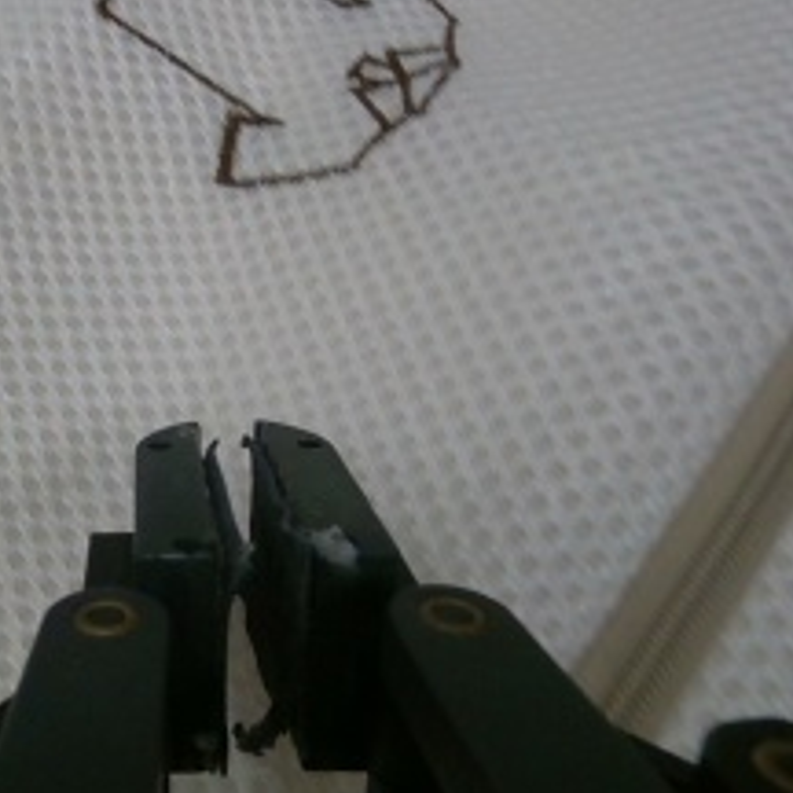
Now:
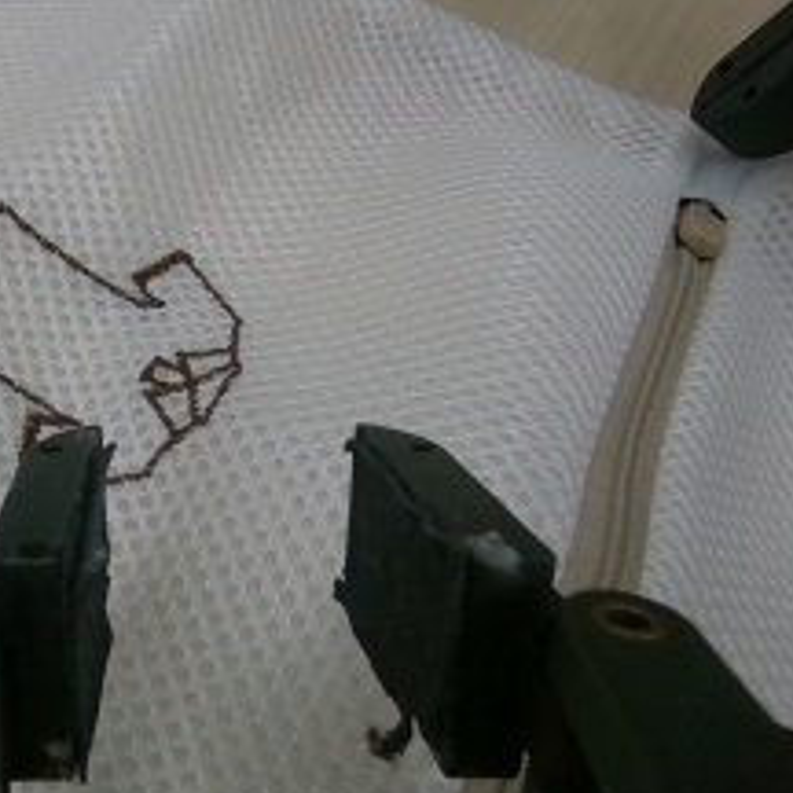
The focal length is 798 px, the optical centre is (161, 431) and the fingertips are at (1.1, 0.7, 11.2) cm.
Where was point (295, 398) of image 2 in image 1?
[521, 90]
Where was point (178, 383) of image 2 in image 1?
[389, 79]
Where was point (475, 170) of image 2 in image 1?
out of view
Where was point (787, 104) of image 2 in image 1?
out of view
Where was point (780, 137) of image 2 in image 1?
out of view
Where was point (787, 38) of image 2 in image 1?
out of view
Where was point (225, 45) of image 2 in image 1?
out of view
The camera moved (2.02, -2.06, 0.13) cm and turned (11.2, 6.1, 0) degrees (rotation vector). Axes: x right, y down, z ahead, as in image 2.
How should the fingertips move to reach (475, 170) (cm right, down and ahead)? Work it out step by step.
In image 1: out of view, so can't triangulate
Depth by eye: about 19.7 cm
Right of the camera = (x - centre x) * depth / focal length = (475 - 161) * 19.7 / 798 = 7.8 cm
Down from the camera = (y - centre y) * depth / focal length = (170 - 431) * 19.7 / 798 = -6.4 cm
Offset = (right, down, depth) - fingertips = (7.8, -6.4, 19.7) - (1.1, 0.7, 11.2) = (6.7, -7.1, 8.5) cm
Would the fingertips close on that exact spot? no
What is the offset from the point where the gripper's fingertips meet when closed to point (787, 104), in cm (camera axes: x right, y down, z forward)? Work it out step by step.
In image 1: out of view, so can't triangulate
Depth by eye: about 18.0 cm
Right of the camera: about 14.3 cm
Down from the camera: about -7.5 cm
Offset = (right, down, depth) - fingertips = (14.3, -7.5, 18.0) - (1.1, 0.7, 11.2) = (13.2, -8.2, 6.8) cm
Would the fingertips close on that exact spot? no
